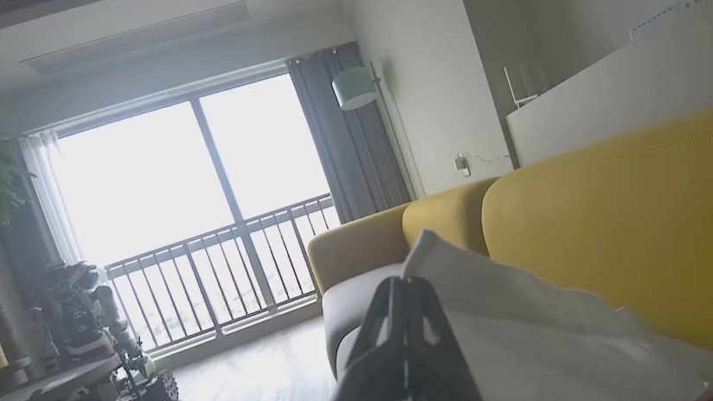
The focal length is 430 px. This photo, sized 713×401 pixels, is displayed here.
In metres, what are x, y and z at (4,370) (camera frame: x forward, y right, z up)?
(2.222, -1.808, -0.874)

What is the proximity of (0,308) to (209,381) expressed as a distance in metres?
1.34

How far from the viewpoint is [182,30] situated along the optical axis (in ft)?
11.15

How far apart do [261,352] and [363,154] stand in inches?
70.60

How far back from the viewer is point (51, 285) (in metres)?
2.39

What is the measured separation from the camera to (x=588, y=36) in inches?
58.06

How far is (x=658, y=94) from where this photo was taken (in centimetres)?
97.4

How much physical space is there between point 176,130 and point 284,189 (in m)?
1.00

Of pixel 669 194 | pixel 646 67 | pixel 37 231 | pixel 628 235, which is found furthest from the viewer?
pixel 37 231

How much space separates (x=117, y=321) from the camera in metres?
2.53

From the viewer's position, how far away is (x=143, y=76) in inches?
141.08

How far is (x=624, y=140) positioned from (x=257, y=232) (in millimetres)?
3324

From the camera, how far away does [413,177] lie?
334.3 centimetres

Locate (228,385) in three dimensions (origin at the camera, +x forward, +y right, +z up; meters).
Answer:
(2.553, -0.776, -1.123)

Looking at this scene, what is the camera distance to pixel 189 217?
3.79 m

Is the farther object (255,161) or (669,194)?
(255,161)

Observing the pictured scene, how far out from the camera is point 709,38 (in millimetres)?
818

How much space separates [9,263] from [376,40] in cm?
318.5

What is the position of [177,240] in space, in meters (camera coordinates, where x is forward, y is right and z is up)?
(3.760, -1.500, -0.347)

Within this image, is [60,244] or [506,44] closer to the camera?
[506,44]

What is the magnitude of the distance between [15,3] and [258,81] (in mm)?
1627

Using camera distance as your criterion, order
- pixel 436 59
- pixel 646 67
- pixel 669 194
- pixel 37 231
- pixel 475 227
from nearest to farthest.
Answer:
pixel 669 194 < pixel 646 67 < pixel 475 227 < pixel 436 59 < pixel 37 231
